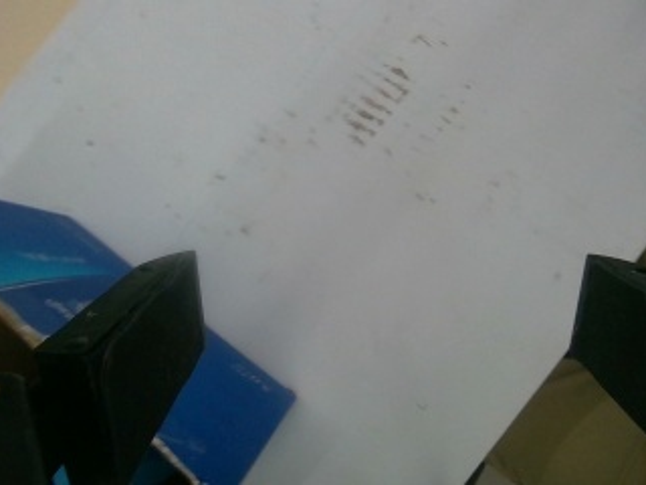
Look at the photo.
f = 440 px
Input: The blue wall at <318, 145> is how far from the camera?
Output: Not in frame.
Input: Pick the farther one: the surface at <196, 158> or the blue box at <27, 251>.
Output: The surface at <196, 158>.
